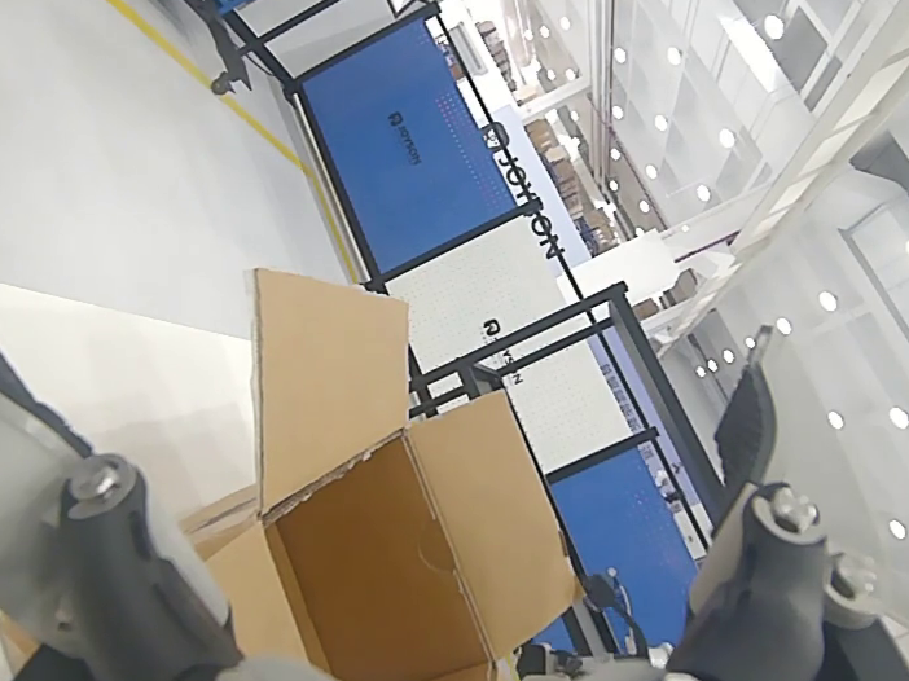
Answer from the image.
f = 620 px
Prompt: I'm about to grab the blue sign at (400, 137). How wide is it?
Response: ~0.86 m

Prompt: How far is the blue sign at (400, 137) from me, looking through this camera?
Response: ~3.67 m

